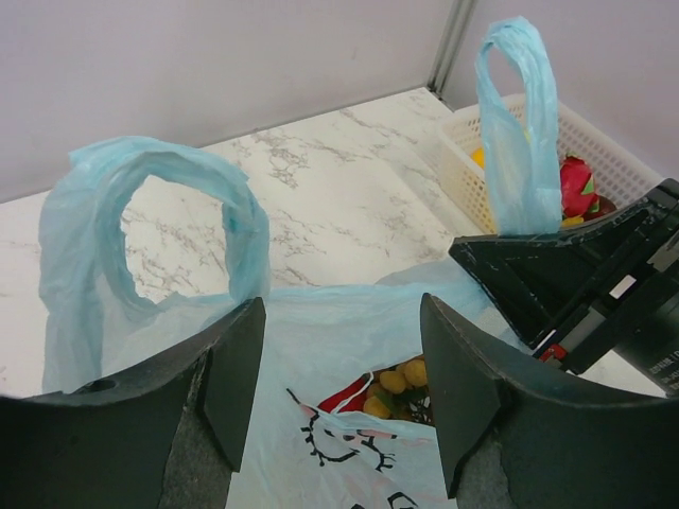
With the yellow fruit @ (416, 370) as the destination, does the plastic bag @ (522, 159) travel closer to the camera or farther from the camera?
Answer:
farther
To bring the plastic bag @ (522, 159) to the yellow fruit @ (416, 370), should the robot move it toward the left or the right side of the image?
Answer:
left
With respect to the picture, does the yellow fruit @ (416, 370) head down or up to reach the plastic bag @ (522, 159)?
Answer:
up
